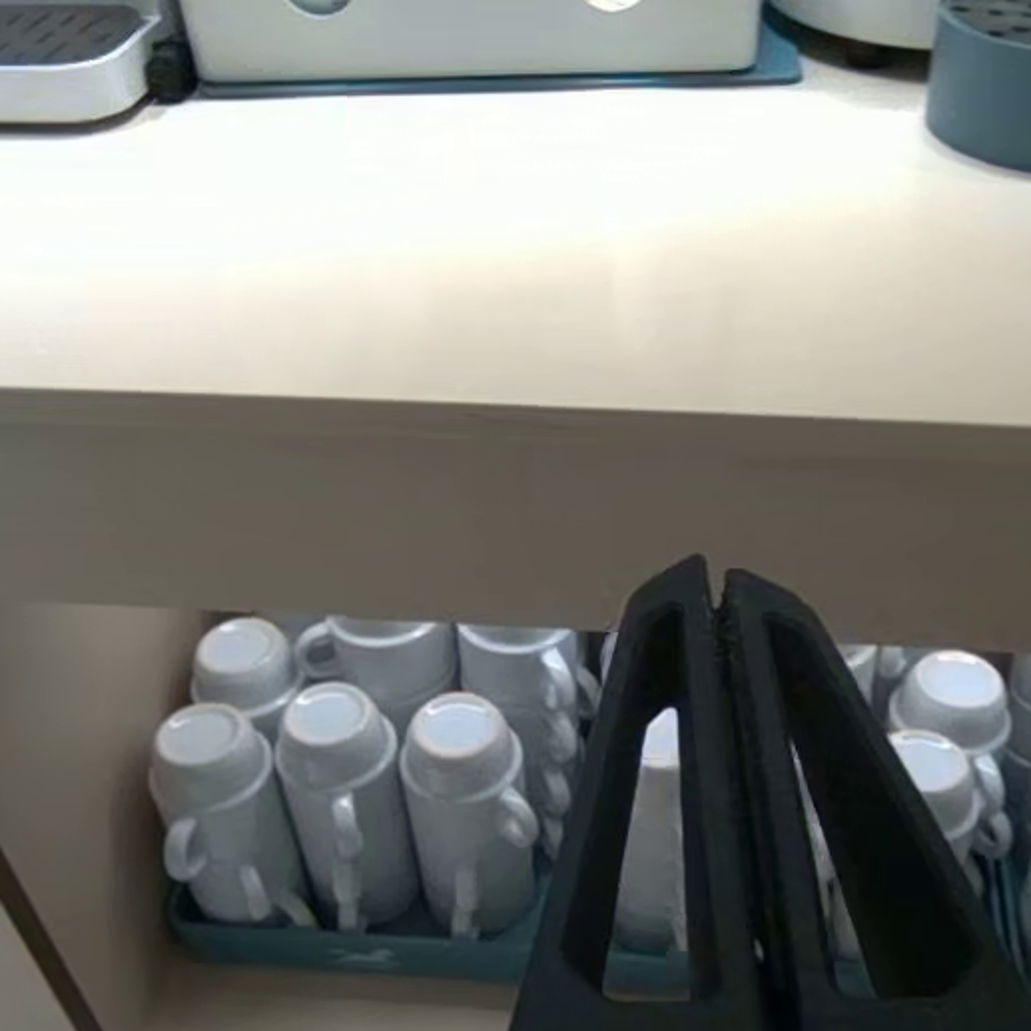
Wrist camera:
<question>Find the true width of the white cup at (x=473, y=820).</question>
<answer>Close to 7.3 centimeters.</answer>
